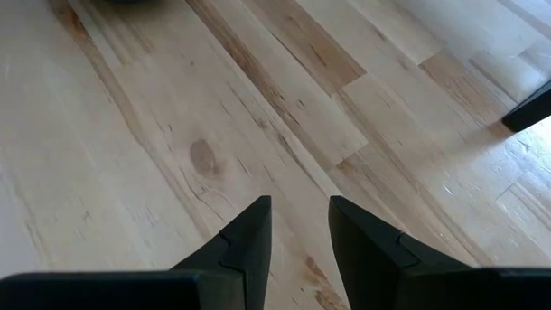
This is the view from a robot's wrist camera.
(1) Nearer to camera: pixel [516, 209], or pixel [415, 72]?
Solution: Pixel [516, 209].
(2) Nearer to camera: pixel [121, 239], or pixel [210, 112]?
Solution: Pixel [121, 239].
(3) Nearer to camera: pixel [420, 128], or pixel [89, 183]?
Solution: Pixel [89, 183].
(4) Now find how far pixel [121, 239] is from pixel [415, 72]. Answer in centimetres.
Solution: 26.0 cm.
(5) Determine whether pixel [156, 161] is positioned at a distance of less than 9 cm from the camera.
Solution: No.
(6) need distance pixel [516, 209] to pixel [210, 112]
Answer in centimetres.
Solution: 23.4 cm.
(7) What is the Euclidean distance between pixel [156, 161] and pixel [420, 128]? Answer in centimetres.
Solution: 20.1 cm.
